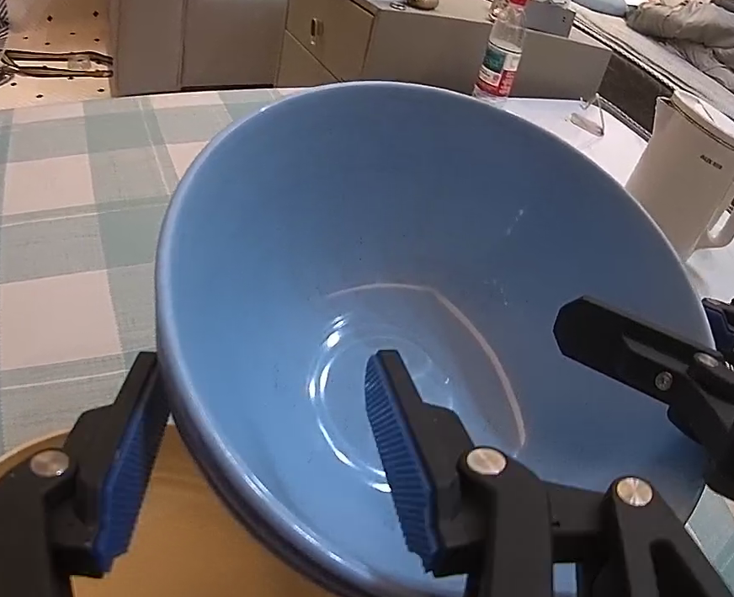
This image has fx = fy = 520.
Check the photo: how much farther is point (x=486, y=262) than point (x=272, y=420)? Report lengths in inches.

2.2

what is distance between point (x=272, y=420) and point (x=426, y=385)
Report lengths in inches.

2.5

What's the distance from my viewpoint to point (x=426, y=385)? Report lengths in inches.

7.4

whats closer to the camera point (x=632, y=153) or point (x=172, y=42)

point (x=632, y=153)

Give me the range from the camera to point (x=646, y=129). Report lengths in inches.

56.8

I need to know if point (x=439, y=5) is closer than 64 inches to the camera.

Yes

